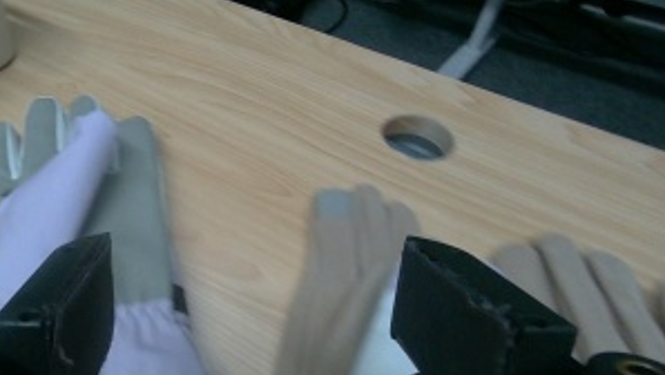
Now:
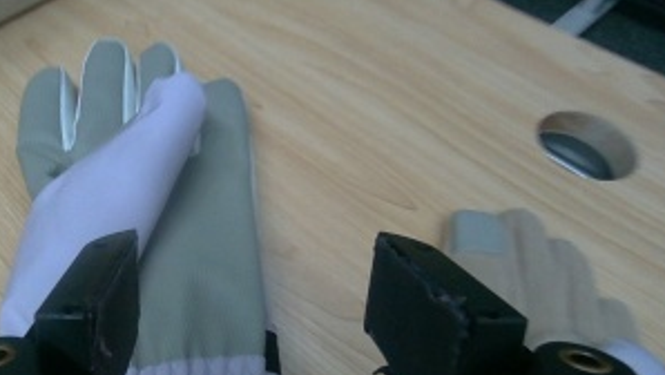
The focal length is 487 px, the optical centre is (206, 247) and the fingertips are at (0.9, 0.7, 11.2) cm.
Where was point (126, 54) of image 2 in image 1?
[57, 107]
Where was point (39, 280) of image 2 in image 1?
out of view
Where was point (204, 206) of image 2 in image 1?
[122, 207]
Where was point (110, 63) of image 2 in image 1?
[44, 114]
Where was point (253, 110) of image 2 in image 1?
[162, 138]
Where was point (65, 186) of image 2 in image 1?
[14, 202]
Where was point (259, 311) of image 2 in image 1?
[167, 272]
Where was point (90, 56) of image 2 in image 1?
[28, 111]
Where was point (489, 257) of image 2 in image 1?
[341, 221]
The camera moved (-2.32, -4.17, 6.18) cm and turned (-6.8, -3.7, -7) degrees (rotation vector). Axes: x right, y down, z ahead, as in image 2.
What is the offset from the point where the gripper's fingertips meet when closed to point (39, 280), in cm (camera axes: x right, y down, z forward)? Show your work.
Match in image 1: out of view, so can't triangulate
Depth by eye ≈ 17.4 cm
Right of the camera = (x - centre x) * depth / focal length = (39 - 206) * 17.4 / 487 = -6.0 cm
Down from the camera = (y - centre y) * depth / focal length = (280 - 247) * 17.4 / 487 = 1.2 cm
From the fingertips = (right, down, depth) - fingertips = (-6.0, 1.2, 17.4) - (0.9, 0.7, 11.2) = (-6.9, 0.5, 6.2) cm
Between the fingers? no
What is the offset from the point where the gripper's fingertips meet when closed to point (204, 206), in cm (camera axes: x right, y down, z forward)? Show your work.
Match in image 1: (122, 207)
Lens distortion: small
Without the rotation = (122, 207) rotated by (6.8, 3.7, 7) degrees = (162, 140)
Disparity in y = 140 - 206 = -66 px
Pixels from centre = 140 - 247 = -107 px
Depth = (focal length * move down - pixels from centre * move ahead) / disparity = (487 * (-4.17) - (-107) * 6.18) / (-66) = (-2030.79 - (-661.26)) / (-66) = -1369.53 / (-66) = 20.8 cm
Right of the camera = (x - centre x) * depth / focal length = (204 - 206) * 20.8 / 487 = -0.1 cm
Down from the camera = (y - centre y) * depth / focal length = (206 - 247) * 20.8 / 487 = -1.8 cm
From the fingertips = (right, down, depth) - fingertips = (-0.1, -1.8, 20.8) - (0.9, 0.7, 11.2) = (-1.0, -2.5, 9.6) cm
Between the fingers? no
